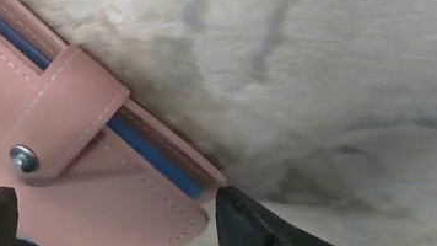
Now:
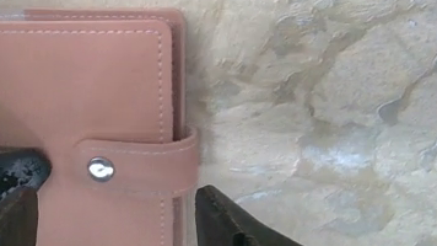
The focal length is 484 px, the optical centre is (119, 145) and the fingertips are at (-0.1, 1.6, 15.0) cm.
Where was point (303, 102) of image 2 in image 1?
[101, 20]
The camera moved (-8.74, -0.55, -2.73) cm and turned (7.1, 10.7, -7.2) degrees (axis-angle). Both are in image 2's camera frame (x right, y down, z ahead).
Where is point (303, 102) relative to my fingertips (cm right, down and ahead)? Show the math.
Same point in image 1: (101, 20)
Lens distortion: small
With the camera's turn undone = (101, 20) rotated by (-7.1, -10.7, 7.2) degrees = (23, 73)
Disparity in x = 23 − 303 = -280 px
Pixels from centre = 23 − 119 = -96 px
Depth = (focal length × move right − pixels from centre × move ahead) / disparity = (484 × (-8.74) − (-96) × (-2.73)) / (-280) = (-4230.16 − 262.08) / (-280) = -4492.24 / (-280) = 16.0 cm
Right of the camera = (x − centre x) × depth / focal length = (303 − 119) × 16.0 / 484 = 6.1 cm
Down from the camera = (y − centre y) × depth / focal length = (102 − 145) × 16.0 / 484 = -1.4 cm
From the fingertips = (right, down, depth) − fingertips = (6.1, -1.4, 16.0) − (-0.1, 1.6, 15.0) = (6.2, -3.0, 1.0) cm
Between the fingers? no
